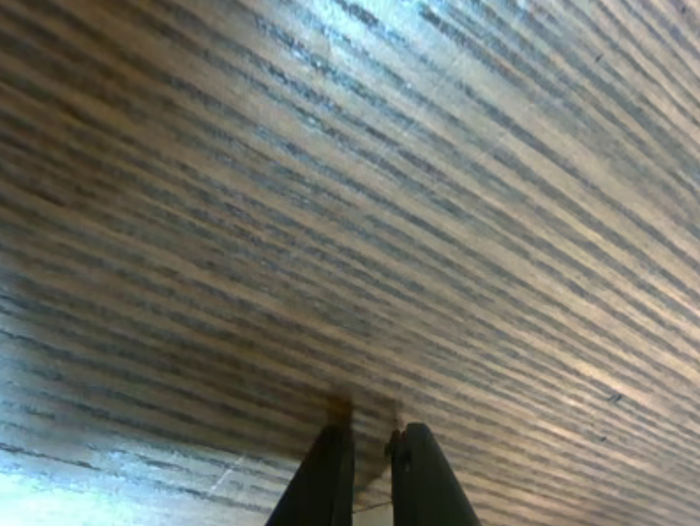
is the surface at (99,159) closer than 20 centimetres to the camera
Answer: Yes.
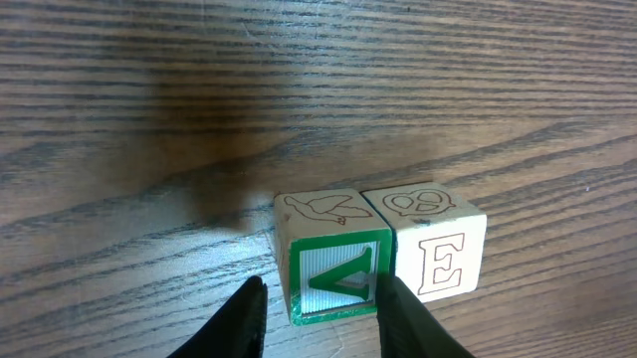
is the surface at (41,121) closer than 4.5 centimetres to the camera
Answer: No.
